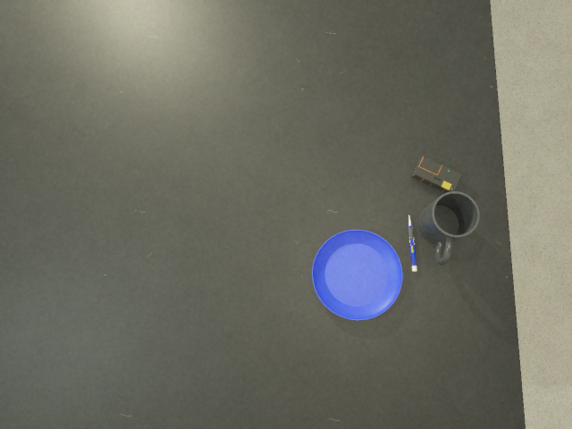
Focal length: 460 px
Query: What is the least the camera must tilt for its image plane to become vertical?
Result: 79°
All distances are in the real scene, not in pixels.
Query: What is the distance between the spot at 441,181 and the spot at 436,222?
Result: 6 centimetres
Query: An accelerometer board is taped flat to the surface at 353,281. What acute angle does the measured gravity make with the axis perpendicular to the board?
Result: 0°
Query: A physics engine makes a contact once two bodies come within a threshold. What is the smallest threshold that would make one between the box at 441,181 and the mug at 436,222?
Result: 2 centimetres
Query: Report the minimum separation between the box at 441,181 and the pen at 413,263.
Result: 6 centimetres
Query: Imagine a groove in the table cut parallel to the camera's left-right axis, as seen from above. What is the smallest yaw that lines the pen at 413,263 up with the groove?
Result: 87°
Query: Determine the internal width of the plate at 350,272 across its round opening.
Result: 14 centimetres
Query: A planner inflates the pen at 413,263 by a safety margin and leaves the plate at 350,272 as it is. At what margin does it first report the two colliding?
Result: 2 centimetres
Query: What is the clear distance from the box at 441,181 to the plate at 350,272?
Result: 11 centimetres
